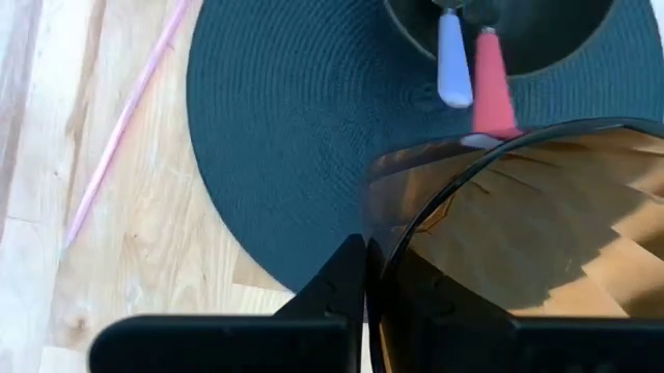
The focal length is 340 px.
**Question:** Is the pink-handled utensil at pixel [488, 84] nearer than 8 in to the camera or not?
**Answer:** Yes

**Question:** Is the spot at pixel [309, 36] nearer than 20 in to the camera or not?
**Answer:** Yes

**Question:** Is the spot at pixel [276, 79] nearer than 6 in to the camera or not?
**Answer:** No

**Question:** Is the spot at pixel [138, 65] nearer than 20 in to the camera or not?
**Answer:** Yes

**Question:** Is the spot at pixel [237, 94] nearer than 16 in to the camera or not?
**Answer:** Yes

